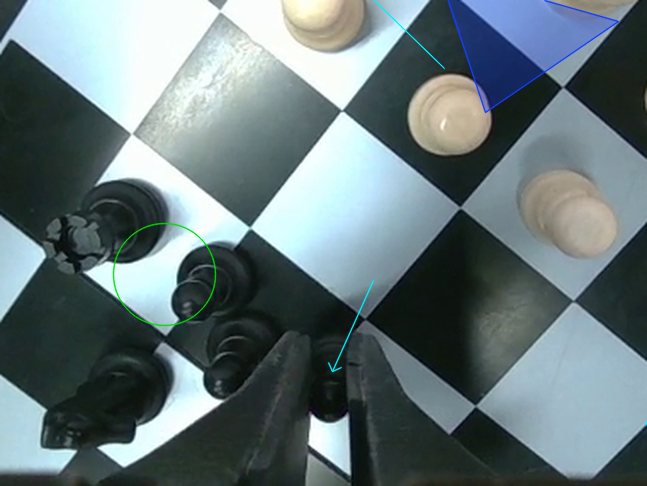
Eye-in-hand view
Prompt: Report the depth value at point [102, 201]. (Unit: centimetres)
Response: 15.1 cm

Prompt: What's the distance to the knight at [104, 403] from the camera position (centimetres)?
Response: 14.8 cm

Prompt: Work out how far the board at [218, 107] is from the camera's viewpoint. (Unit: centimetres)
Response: 15.3 cm

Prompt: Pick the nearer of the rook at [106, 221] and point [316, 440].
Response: the rook at [106, 221]

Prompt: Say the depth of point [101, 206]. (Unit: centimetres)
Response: 14.9 cm

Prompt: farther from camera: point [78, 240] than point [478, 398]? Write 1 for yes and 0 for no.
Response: 0

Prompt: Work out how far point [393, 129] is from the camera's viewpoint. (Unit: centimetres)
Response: 15.0 cm

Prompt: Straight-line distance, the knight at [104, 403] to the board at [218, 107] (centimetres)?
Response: 6.4 cm

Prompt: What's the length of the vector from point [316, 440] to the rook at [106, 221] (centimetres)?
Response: 6.8 cm

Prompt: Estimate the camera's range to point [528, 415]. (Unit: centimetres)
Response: 15.9 cm

